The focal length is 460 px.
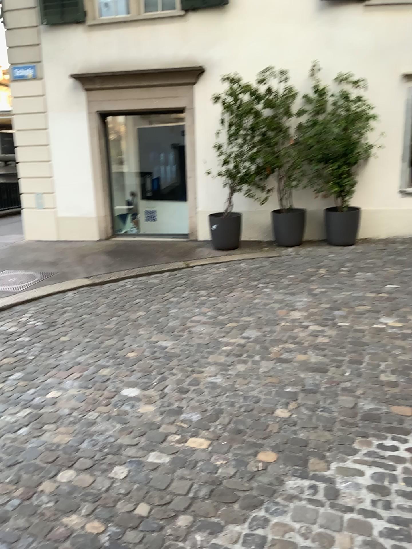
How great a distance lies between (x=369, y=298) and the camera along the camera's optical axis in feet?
15.2

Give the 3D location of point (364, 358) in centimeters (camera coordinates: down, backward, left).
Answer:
(62, -331, -114)

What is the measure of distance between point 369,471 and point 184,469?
2.89 feet

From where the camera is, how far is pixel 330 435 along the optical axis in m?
2.45

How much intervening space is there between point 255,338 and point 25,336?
82.8 inches

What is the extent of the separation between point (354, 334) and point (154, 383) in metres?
1.70

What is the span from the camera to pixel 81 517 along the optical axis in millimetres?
2006

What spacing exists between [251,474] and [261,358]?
1285mm

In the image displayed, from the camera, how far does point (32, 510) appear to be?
2066mm

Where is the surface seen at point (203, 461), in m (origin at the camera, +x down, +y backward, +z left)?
(0.95, -2.31, 0.02)

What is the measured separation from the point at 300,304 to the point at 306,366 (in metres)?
1.37

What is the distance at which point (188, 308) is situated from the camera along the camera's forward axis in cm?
461

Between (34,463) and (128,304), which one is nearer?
(34,463)

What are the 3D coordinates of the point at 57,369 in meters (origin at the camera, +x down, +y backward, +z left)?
(0.73, -3.48, 1.13)

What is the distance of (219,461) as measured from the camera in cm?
230

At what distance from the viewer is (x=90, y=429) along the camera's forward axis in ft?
8.73

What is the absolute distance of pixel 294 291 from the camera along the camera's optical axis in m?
4.94

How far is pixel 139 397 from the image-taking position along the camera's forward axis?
2979mm

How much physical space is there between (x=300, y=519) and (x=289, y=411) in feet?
2.67
